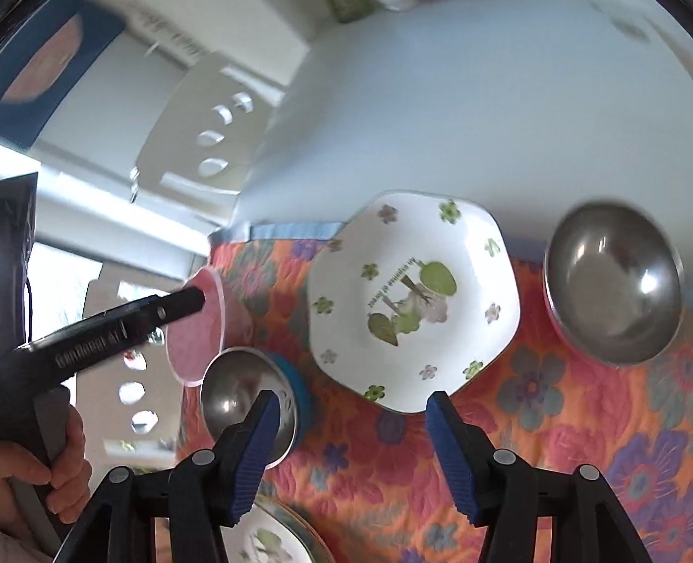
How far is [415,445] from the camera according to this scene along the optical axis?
0.252 meters

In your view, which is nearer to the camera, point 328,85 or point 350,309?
point 350,309

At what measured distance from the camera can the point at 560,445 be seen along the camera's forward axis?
178mm

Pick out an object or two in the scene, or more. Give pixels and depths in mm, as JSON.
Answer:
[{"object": "white flowered angular bowl", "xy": [413, 298], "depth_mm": 269}]

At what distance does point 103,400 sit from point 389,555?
22.01 inches

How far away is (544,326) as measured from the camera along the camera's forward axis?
8.49 inches

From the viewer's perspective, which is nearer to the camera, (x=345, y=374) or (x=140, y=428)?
(x=345, y=374)

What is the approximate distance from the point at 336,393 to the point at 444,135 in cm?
30.3

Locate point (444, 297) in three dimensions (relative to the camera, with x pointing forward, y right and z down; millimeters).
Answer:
(254, 84, 12)

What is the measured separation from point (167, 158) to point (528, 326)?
0.620m

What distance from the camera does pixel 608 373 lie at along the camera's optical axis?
0.574 ft

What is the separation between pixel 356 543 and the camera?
24.5 centimetres

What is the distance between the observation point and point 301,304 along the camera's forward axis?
355 millimetres

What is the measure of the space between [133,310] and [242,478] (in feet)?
0.390

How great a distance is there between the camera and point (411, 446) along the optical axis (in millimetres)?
254

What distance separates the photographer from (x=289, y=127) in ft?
1.441

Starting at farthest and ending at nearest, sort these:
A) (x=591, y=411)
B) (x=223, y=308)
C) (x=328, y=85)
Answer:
(x=328, y=85) → (x=223, y=308) → (x=591, y=411)

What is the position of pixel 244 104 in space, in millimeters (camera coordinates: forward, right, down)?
(567, -222, -395)
